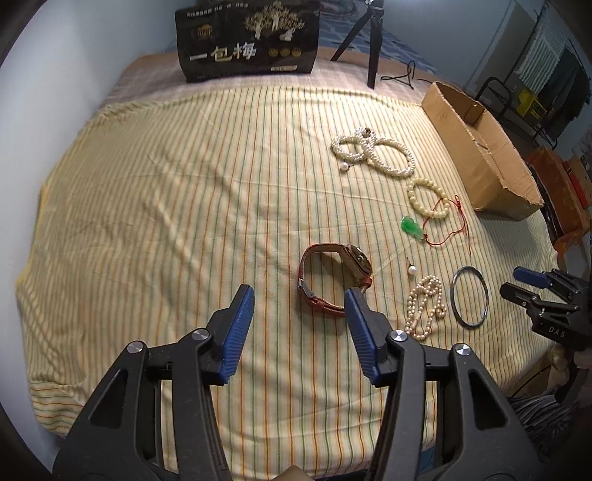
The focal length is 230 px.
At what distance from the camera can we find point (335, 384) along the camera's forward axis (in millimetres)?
150

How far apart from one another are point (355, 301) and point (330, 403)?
0.363ft

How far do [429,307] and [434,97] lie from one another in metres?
0.344

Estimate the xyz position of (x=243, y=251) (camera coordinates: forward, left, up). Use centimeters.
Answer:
(18.8, 4.4, -1.5)

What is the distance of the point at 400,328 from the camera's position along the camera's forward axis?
0.565 feet

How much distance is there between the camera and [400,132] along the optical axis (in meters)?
0.290

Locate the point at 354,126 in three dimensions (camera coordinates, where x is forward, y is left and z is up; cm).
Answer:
(27.9, -7.9, 14.5)

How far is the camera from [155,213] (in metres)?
0.189

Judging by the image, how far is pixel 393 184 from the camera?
0.782 ft

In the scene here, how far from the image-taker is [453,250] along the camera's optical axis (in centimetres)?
21.4

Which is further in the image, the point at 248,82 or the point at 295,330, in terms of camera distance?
the point at 248,82

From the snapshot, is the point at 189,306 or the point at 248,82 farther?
the point at 248,82

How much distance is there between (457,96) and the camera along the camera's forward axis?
0.309m

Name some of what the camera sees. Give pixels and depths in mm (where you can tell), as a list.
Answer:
- brown-strapped watch (333, 277): 188 mm
- striped yellow cloth (166, 192): 200 mm
- black printed bag (246, 40): 265 mm
- clothes rack (532, 88)

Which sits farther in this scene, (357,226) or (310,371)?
(357,226)

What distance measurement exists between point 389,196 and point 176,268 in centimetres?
22.0

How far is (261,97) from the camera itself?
0.283 meters

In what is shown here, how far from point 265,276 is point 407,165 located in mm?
221
